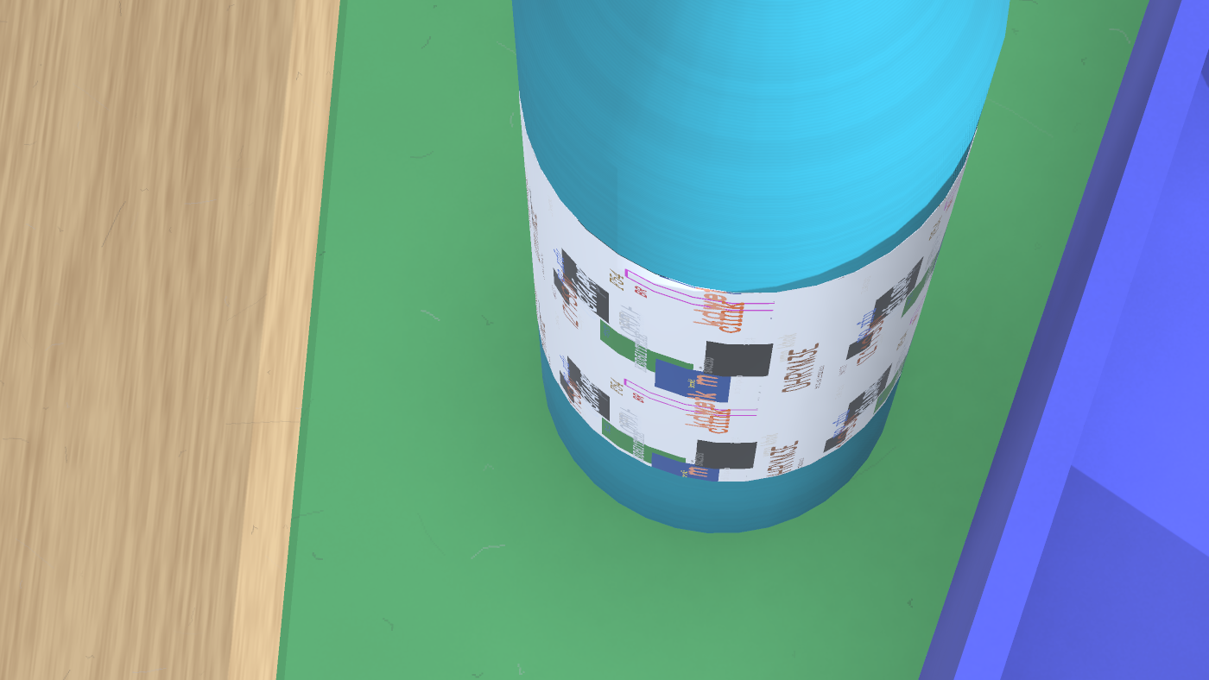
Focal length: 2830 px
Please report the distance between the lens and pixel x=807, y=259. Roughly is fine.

It's 17 inches away.

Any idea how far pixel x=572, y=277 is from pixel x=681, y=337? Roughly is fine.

About 1 inch, straight-line.

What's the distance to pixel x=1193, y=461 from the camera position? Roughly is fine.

Roughly 23 inches.

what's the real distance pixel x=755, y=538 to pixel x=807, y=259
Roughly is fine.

The distance is about 6 inches.

